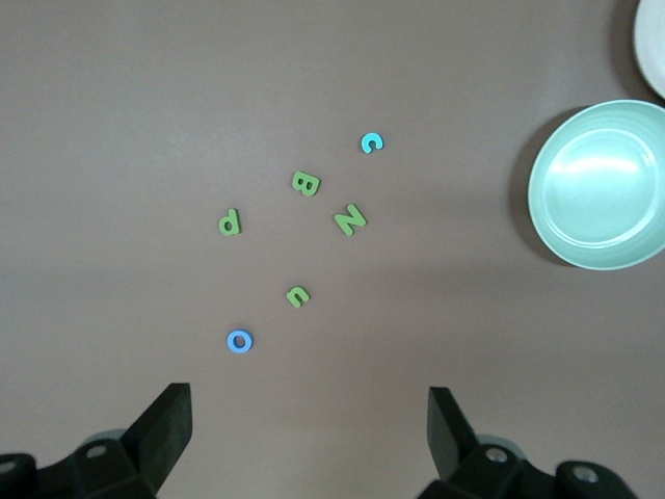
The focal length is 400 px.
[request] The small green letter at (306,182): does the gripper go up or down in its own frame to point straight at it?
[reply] up
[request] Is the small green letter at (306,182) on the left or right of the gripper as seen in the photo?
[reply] left
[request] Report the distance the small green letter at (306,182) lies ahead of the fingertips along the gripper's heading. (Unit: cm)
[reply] approx. 34.5 cm
